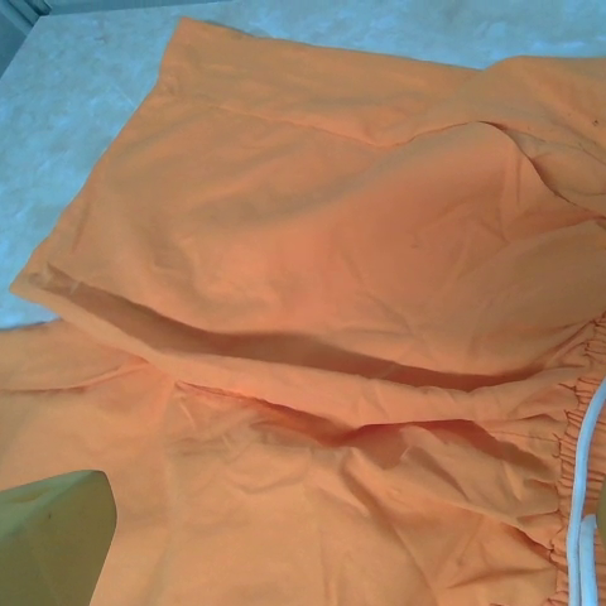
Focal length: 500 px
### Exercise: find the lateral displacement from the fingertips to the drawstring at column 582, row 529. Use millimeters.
Just about 97 mm to the right.

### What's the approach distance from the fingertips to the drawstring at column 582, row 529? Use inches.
Still 3.1 in.

